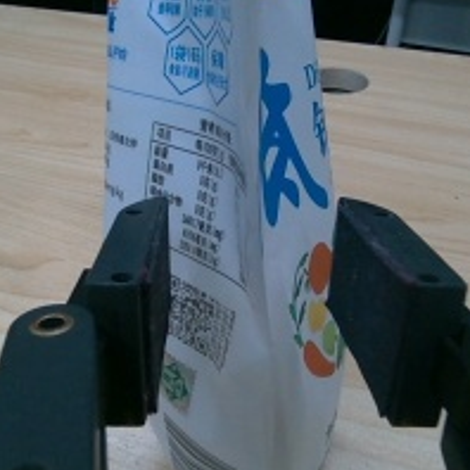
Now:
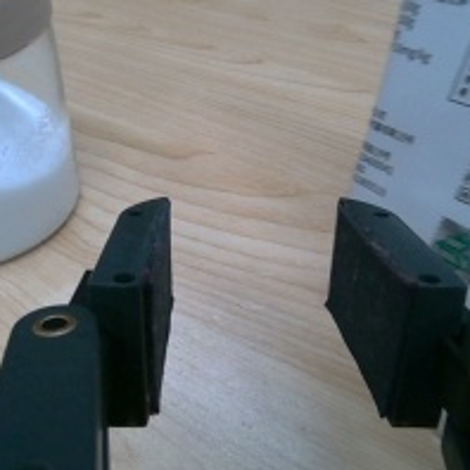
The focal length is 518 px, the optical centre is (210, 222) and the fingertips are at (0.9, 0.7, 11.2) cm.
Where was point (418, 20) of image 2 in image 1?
[111, 159]
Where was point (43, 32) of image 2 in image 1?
out of view
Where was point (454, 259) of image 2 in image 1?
[171, 389]
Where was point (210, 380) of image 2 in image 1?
out of view
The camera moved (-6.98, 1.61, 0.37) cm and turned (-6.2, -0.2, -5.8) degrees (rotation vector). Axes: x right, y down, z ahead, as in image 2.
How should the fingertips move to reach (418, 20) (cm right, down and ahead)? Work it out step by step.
Match in image 1: (111, 159)
Lens distortion: small
Without the rotation = (111, 159) rotated by (6.2, 0.2, 5.8) degrees = (121, 91)
Disparity in x = 121 - 418 = -297 px
Pixels from centre = 121 - 210 = -89 px
Depth = (focal length * move right - pixels from centre * move ahead) / disparity = (518 * (-6.98) - (-89) * 0.37) / (-297) = (-3615.64 - (-32.93)) / (-297) = -3582.71 / (-297) = 12.1 cm
Right of the camera = (x - centre x) * depth / focal length = (418 - 210) * 12.1 / 518 = 4.9 cm
Down from the camera = (y - centre y) * depth / focal length = (20 - 222) * 12.1 / 518 = -4.7 cm
Offset = (right, down, depth) - fingertips = (4.9, -4.7, 12.1) - (0.9, 0.7, 11.2) = (4.0, -5.4, 0.9) cm
Is that point where the fingertips would close? no
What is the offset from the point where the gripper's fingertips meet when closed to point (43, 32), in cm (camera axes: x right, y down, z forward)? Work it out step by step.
Match in image 1: out of view, so can't triangulate
Depth ≈ 15.5 cm
Right of the camera = (x - centre x) * depth / focal length = (43 - 210) * 15.5 / 518 = -5.0 cm
Down from the camera = (y - centre y) * depth / focal length = (32 - 222) * 15.5 / 518 = -5.7 cm
Offset = (right, down, depth) - fingertips = (-5.0, -5.7, 15.5) - (0.9, 0.7, 11.2) = (-5.9, -6.4, 4.3) cm
Is that point where the fingertips would close? no
